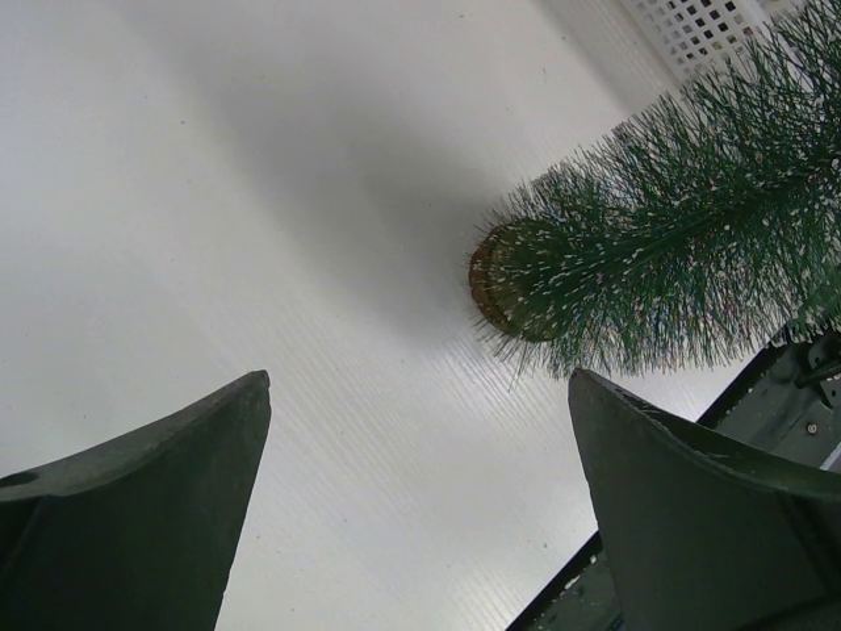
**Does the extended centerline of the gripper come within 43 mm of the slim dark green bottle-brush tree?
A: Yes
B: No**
B

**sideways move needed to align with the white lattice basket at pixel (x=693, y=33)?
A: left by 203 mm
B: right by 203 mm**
B

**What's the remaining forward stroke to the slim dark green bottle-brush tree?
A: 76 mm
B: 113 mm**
A

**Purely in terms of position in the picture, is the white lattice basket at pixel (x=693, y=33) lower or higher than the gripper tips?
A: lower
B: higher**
B

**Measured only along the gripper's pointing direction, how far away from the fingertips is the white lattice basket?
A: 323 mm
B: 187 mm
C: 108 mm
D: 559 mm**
A

